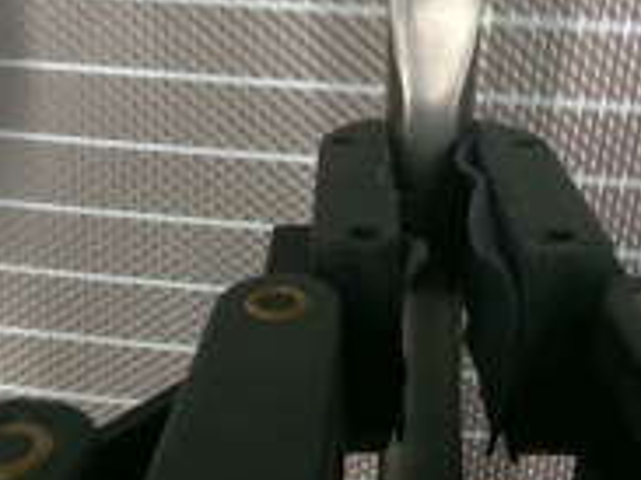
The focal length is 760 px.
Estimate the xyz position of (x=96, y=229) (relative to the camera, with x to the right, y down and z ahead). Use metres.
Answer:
(-0.043, -0.002, 0.151)

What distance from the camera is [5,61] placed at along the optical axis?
0.466ft

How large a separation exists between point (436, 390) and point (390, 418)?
0.017 metres

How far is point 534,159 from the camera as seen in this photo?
0.095 m

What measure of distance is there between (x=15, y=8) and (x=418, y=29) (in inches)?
3.19

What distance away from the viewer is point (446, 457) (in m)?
0.099

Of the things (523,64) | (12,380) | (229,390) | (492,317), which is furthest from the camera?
(12,380)

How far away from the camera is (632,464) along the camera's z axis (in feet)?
0.230

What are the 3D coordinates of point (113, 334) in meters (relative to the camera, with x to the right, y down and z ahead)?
(-0.041, 0.019, 0.158)

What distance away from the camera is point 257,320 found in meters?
0.074

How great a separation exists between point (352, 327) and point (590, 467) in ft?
0.096

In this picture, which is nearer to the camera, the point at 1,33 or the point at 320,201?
the point at 320,201

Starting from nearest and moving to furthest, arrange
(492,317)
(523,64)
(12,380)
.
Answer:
(492,317) < (523,64) < (12,380)

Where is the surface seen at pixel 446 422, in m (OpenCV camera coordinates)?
(0.017, 0.024, 0.100)

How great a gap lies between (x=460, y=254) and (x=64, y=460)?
5.9cm

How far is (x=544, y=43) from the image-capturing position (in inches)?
5.03

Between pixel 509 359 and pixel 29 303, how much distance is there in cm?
11.1

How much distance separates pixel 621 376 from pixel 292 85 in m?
0.085

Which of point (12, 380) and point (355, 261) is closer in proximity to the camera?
point (355, 261)

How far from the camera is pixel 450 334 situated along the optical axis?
101 millimetres

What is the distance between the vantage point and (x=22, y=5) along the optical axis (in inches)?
5.44

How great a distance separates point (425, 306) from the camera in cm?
10.1
